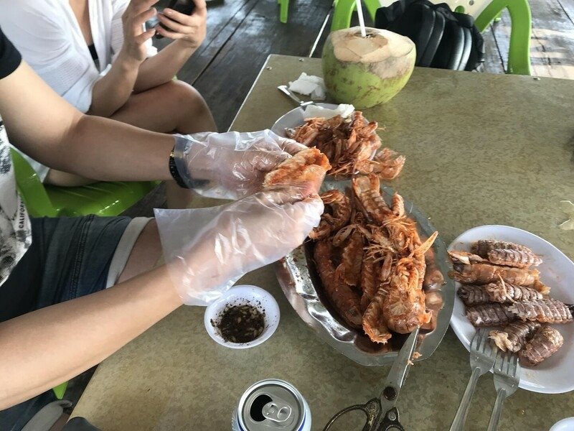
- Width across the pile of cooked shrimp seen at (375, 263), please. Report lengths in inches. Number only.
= 6.0
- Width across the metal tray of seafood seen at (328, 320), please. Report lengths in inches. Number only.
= 7.8
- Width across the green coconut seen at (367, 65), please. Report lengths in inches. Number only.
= 6.2
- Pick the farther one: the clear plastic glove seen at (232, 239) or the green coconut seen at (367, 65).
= green coconut
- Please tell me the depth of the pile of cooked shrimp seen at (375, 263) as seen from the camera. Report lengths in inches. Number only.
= 25.1
